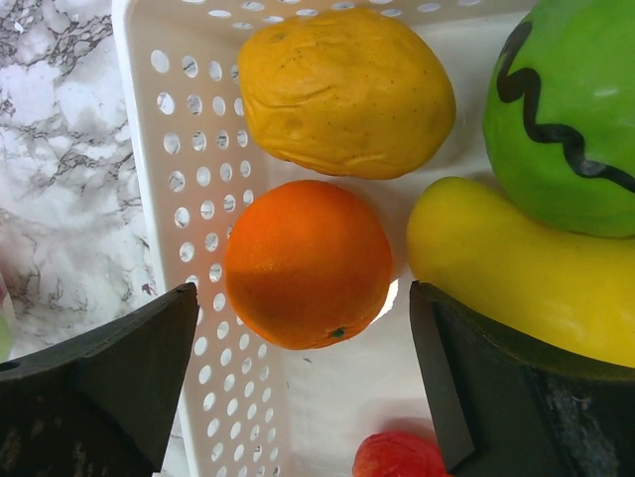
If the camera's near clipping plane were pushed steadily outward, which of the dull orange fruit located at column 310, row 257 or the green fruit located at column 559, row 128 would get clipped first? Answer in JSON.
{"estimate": "the green fruit"}
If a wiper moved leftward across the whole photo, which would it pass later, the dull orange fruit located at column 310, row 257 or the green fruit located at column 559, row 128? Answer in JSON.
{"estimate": "the dull orange fruit"}
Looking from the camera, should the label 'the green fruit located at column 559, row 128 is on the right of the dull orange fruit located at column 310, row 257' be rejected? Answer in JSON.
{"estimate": "no"}
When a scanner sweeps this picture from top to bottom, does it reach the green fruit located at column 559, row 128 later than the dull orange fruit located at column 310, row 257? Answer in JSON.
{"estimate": "no"}
